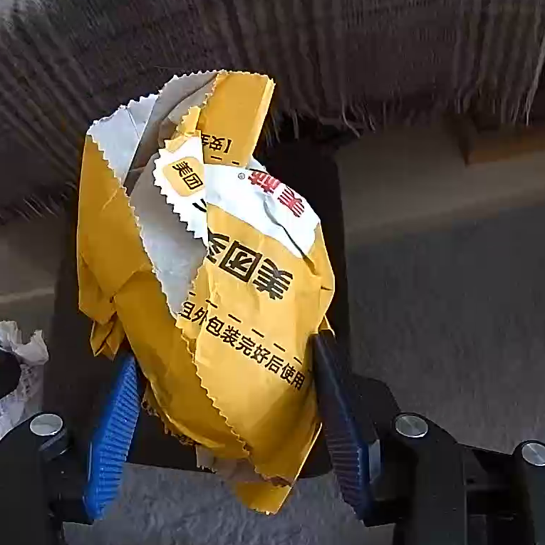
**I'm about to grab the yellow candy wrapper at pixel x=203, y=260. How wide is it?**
2.8 inches

